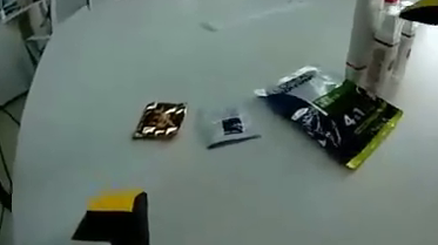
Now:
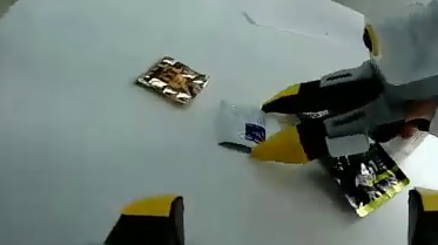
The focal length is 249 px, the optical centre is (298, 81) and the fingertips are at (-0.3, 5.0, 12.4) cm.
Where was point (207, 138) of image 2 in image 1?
[197, 153]
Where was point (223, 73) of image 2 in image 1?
[198, 91]
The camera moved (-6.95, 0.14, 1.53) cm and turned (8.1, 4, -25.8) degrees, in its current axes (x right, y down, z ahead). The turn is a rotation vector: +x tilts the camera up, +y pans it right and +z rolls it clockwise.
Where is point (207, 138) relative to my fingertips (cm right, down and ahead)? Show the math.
Match in image 1: (197, 153)
Lens distortion: too large to triangulate
Depth by eye ≈ 20.3 cm
Right of the camera ≈ -8.0 cm
Down from the camera ≈ 5.0 cm
Offset = (right, down, depth) − fingertips = (-8.0, 5.0, 20.3) − (-0.3, 5.0, 12.4) = (-7.7, 0.0, 7.9) cm
Between the fingers? no
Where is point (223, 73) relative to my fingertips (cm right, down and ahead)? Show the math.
Match in image 1: (198, 91)
Lens distortion: too large to triangulate
Depth by eye ≈ 29.3 cm
Right of the camera ≈ -9.1 cm
Down from the camera ≈ -1.0 cm
Offset = (right, down, depth) − fingertips = (-9.1, -1.0, 29.3) − (-0.3, 5.0, 12.4) = (-8.8, -6.0, 16.9) cm
Between the fingers? no
